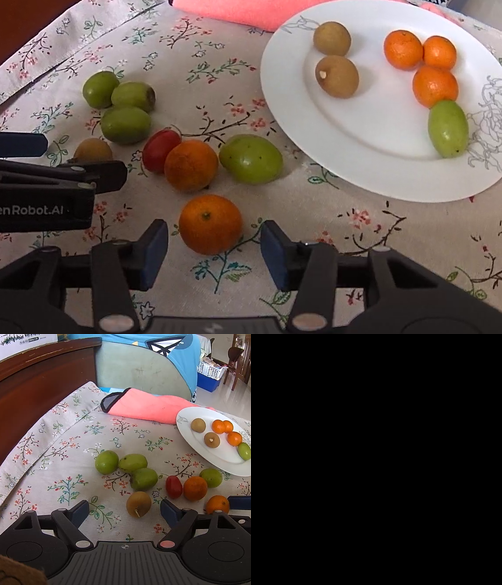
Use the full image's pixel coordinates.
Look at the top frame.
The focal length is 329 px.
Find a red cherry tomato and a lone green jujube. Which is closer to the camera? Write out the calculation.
Red cherry tomato: pixel (161, 149), depth ≈ 20.3 cm
Lone green jujube: pixel (251, 159), depth ≈ 17.8 cm
Compare the depths: 17.8 < 20.3
Closer: lone green jujube
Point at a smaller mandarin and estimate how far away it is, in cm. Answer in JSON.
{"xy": [210, 223], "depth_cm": 15.8}
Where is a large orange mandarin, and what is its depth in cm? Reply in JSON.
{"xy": [191, 165], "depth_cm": 18.3}
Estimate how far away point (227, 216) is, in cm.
16.1
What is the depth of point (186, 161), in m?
0.184
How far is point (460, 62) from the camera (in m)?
0.205
